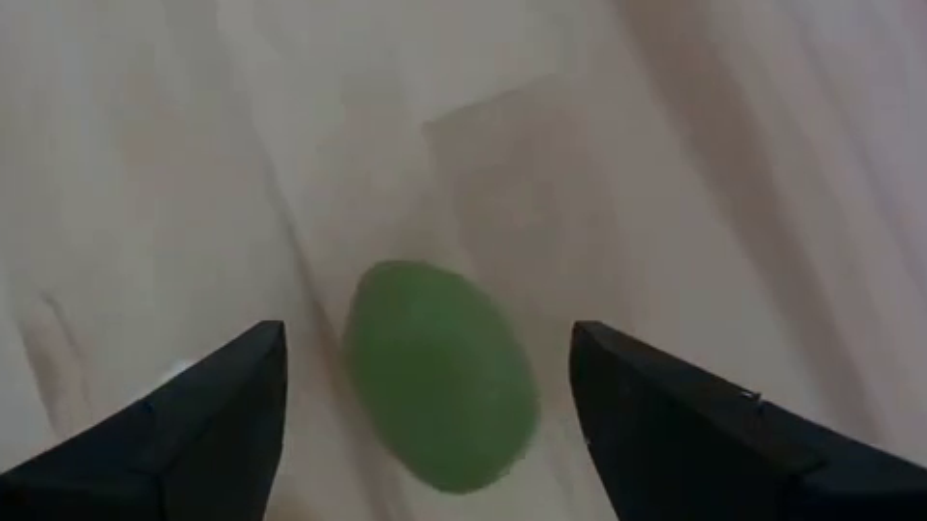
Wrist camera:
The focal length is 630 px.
How far do I need to slide sideways to line up with the green fruit at (439, 373)? I need it in centimeters. Just the number. Positive means right. 0.4
How far forward of the tool tip is the green fruit at (439, 373), along the tool axis? I need it in centimeters. Just the number. 3.3
